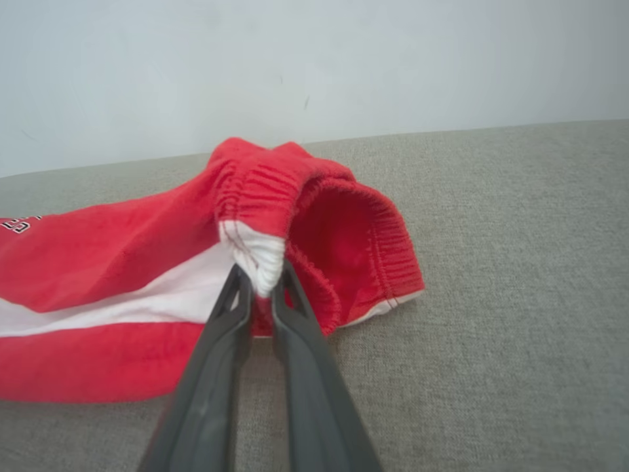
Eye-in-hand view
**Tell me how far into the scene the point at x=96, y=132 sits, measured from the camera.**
That's 0.557 meters.

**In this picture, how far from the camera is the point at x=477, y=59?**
It's about 0.440 meters away.

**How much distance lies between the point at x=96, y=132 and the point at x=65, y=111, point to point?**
I'd say 0.063 meters.

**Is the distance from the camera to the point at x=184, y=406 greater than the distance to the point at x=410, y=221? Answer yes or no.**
No.

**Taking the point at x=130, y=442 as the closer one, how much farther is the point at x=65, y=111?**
The gap is 0.415 meters.

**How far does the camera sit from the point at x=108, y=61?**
Maybe 0.488 meters.

